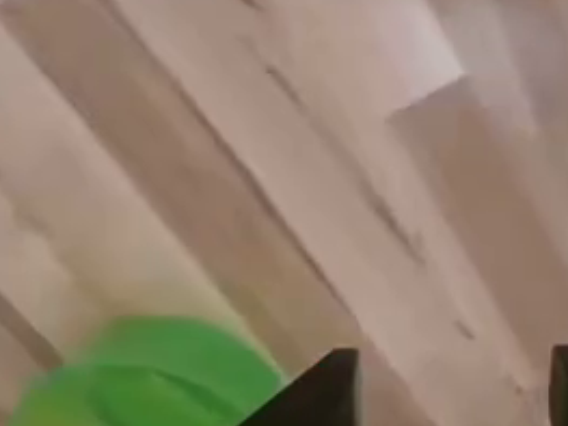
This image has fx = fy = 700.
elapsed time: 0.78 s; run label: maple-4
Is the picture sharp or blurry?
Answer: The picture is blurry, with soft edges and little fine detail.
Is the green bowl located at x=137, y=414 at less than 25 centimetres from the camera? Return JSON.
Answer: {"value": false}
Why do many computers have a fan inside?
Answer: The fan moves air over the parts to keep them from overheating.
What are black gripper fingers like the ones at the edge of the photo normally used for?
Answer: They are used to grasp and hold things so they can be picked up or moved.
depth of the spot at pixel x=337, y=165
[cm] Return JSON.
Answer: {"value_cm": 26.6}
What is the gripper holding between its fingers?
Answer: Nothing that can be seen
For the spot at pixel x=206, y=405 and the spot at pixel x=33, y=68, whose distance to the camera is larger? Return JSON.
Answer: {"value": "spot at pixel x=206, y=405"}
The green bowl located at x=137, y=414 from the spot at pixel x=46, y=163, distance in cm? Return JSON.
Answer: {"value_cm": 13.1}
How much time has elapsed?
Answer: 0.78 s
